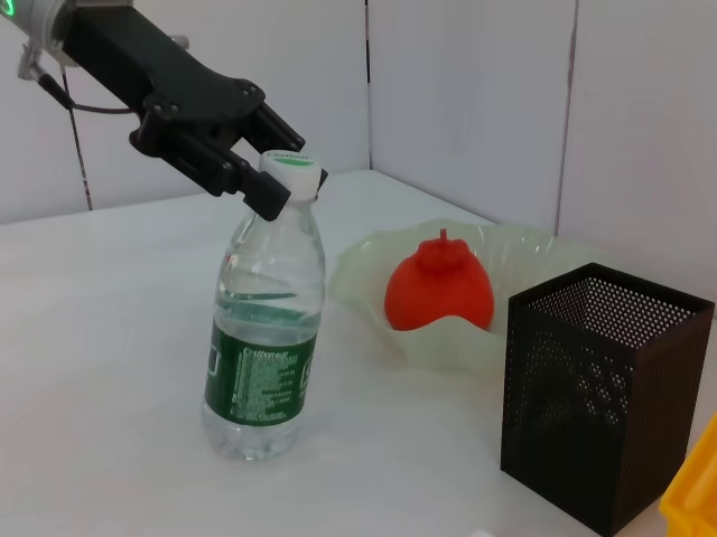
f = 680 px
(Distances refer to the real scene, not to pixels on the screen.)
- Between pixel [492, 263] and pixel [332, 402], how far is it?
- 22.5cm
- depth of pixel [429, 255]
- 52.2cm
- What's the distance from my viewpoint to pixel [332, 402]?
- 45.8cm
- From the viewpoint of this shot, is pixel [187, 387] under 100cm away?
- yes
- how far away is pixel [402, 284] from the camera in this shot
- 52.5cm
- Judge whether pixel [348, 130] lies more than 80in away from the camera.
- no
